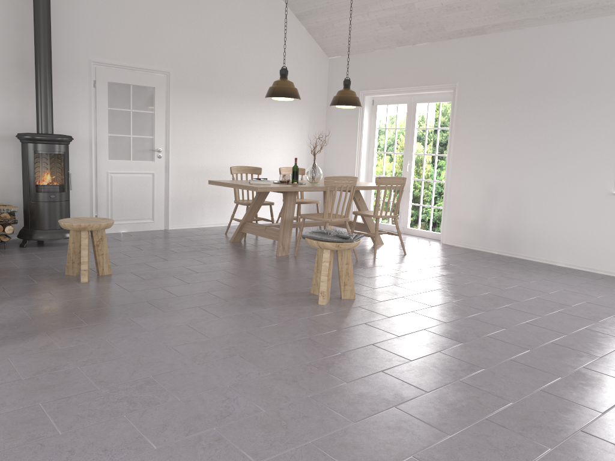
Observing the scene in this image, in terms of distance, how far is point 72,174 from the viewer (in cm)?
630

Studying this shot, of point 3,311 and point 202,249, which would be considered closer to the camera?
point 3,311

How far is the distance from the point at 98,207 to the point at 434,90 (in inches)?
181

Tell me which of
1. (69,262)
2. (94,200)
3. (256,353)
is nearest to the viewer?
(256,353)

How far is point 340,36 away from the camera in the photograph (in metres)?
7.93

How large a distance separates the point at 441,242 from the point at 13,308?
206 inches

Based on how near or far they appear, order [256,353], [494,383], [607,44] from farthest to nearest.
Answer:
1. [607,44]
2. [256,353]
3. [494,383]

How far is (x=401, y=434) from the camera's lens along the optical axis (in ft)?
7.17

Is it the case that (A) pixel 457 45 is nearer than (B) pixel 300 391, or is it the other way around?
(B) pixel 300 391

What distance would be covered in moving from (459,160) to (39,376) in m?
5.60

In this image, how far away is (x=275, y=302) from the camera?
3983 millimetres

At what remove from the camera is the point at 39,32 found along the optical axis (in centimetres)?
548

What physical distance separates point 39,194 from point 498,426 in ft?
16.6

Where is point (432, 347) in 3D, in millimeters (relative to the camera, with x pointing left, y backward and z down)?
(-754, -3207, 703)

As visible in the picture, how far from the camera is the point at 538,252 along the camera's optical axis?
6124 mm

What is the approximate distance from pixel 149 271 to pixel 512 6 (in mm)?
4794

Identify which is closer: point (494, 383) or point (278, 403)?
point (278, 403)

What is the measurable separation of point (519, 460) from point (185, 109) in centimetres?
616

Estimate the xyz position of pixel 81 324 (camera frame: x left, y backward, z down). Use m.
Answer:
(1.41, -3.32, 0.59)

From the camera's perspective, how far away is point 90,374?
103 inches

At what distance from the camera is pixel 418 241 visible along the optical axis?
23.7 feet

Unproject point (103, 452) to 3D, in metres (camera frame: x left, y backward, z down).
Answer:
(0.75, -1.96, 0.82)

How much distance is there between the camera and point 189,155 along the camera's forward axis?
7246mm
